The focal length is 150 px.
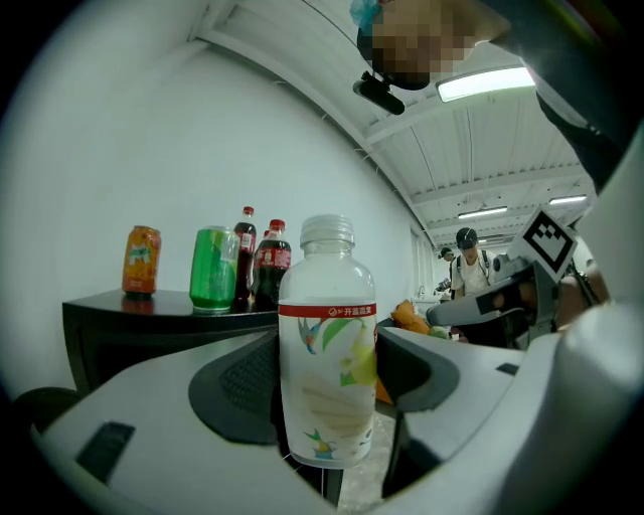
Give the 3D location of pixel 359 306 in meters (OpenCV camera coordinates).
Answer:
(0.021, 0.029, 0.082)

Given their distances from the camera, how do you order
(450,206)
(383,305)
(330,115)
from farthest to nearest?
1. (450,206)
2. (383,305)
3. (330,115)

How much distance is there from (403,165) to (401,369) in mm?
2640

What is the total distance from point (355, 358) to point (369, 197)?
6.091 feet

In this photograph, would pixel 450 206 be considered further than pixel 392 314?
Yes

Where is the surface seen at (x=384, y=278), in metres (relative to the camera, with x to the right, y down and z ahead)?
(0.764, 0.287, 1.758)

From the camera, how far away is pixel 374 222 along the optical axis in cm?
170.3

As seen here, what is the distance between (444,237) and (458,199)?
7.344ft

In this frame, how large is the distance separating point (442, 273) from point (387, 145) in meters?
4.80

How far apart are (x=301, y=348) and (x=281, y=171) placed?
1.01 m

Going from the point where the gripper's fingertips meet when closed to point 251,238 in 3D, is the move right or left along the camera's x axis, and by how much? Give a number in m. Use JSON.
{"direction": "left", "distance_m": 0.179}

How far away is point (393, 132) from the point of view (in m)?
1.27

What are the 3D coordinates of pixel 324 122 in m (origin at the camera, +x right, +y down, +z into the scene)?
(0.023, -1.354, 1.250)

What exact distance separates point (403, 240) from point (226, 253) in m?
2.74

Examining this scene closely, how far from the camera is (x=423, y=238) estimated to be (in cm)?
409.2

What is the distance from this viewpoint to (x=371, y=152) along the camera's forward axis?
1594mm

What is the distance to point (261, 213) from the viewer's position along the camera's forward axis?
0.76 m

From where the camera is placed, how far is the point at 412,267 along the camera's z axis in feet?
9.05

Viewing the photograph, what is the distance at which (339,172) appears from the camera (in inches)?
51.65

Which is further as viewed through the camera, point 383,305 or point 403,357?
point 383,305

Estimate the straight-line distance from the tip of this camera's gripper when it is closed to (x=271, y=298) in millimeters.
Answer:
138

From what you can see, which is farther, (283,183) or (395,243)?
(395,243)

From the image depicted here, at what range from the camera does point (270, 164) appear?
812 mm

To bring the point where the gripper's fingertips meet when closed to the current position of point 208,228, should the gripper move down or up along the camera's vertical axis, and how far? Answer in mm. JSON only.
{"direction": "up", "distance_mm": 87}

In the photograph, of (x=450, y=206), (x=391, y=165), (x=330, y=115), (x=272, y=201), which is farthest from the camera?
(x=450, y=206)

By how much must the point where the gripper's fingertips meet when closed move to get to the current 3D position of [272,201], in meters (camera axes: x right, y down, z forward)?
(-0.293, -0.356, 0.701)

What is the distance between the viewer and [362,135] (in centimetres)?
143.4
